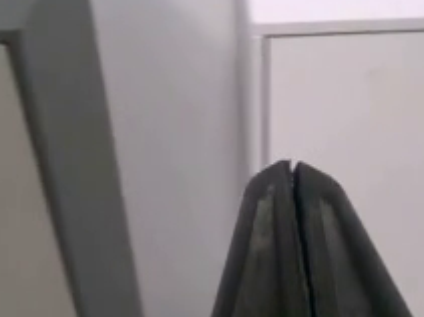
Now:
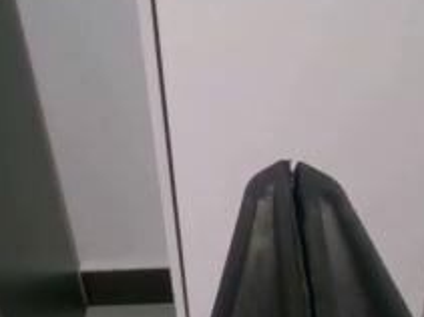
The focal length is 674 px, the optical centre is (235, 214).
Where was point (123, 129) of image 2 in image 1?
[197, 231]
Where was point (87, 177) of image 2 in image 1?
[162, 268]
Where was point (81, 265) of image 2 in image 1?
out of view
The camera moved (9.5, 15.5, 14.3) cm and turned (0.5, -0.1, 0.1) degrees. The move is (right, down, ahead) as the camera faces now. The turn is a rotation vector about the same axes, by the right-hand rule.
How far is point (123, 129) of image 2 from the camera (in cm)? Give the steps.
Match in image 1: (197, 231)
Lens distortion: small
Corrected for the turn = (197, 231) rotated by (-0.5, 0.1, -0.1) degrees = (198, 237)
Shift in y = 237 - 129 = 108 px
Pixels from centre = 237 - 214 = 23 px
Depth = (focal length · move down - pixels from centre · move ahead) / shift = (674 · 15.5 - 23 · 14.3) / 108 = (10447 - 328.9) / 108 = 10118.1 / 108 = 93.7 cm
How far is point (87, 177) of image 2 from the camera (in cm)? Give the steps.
Match in image 1: (162, 268)
Lens distortion: small
Corrected for the turn = (162, 268) rotated by (-0.5, 0.1, -0.1) degrees = (163, 274)
Shift in y = 274 - 177 = 97 px
Pixels from centre = 274 - 214 = 60 px
Depth = (focal length · move down - pixels from centre · move ahead) / shift = (674 · 15.5 - 60 · 14.3) / 97 = (10447 - 858) / 97 = 9589 / 97 = 98.9 cm
